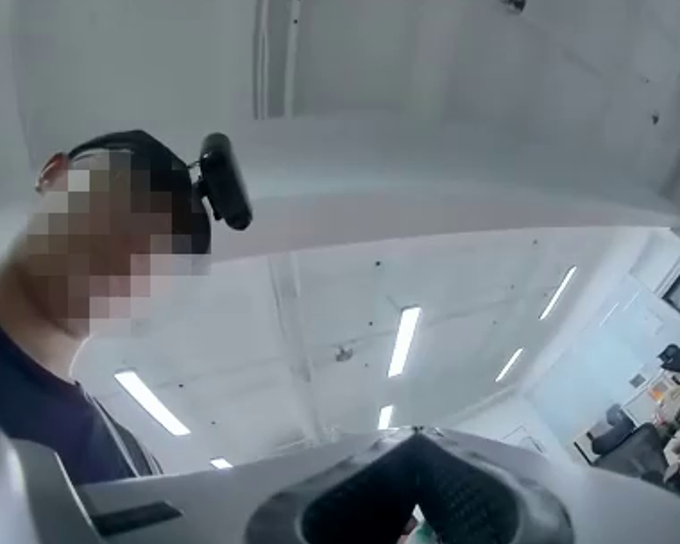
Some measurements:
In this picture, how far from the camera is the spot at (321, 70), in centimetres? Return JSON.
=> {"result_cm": 180.9}
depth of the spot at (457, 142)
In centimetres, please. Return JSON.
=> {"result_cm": 233.3}
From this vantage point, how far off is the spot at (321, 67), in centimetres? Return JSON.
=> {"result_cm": 179.3}
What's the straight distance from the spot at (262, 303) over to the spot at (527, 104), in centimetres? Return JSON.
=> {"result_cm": 357.9}
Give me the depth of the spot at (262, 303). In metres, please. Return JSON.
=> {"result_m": 3.053}
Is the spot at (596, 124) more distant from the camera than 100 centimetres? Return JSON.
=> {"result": true}
